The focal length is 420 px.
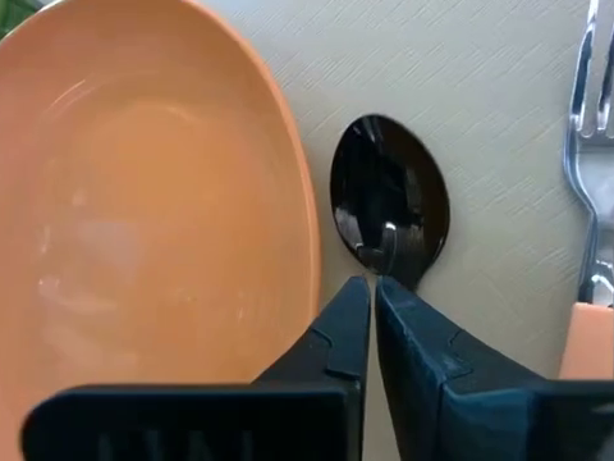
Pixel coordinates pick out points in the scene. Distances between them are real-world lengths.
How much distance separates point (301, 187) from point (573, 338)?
3.94 inches

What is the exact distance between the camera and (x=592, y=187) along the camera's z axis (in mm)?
121

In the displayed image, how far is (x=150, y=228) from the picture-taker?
7.58 inches

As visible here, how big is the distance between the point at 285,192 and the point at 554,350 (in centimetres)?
10.5

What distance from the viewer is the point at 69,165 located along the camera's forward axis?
0.22m

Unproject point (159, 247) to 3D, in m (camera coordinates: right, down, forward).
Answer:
(-0.064, 0.008, 0.189)

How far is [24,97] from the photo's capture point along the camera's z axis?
0.22m

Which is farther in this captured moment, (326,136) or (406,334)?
(326,136)

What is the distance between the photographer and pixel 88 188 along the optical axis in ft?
0.70

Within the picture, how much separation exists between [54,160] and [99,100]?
0.138 ft

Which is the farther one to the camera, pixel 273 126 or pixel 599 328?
pixel 273 126

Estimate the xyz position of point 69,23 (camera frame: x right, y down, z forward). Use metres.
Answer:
(-0.106, -0.092, 0.195)

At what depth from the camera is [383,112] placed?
6.23 inches

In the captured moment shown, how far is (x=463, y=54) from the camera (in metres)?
0.15

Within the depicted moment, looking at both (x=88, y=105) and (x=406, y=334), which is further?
(x=88, y=105)

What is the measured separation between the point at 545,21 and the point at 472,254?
0.272 feet

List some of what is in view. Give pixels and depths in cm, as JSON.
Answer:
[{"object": "bowl", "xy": [163, 218], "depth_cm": 19.0}, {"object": "orange-handled fork", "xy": [608, 141], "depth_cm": 12.0}, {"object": "dark spoon", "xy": [388, 204], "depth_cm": 14.3}]

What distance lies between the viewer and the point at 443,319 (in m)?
0.08
